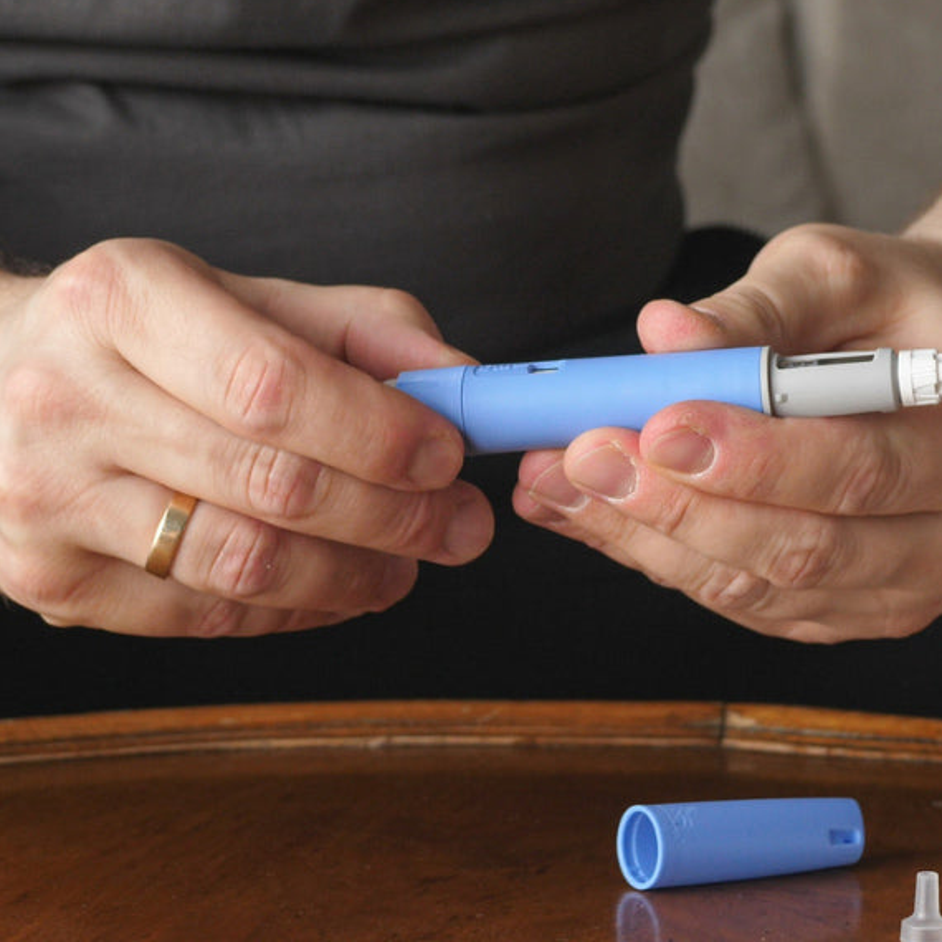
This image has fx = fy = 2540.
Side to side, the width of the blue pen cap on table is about 0.018 metres.
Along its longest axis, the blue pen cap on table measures 0.056 metres.
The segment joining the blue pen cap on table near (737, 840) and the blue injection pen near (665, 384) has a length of 0.107 metres.
